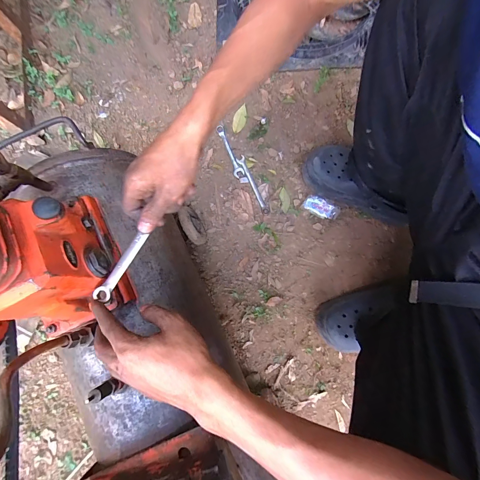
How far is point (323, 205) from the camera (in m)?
0.650
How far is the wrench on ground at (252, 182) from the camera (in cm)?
69.2
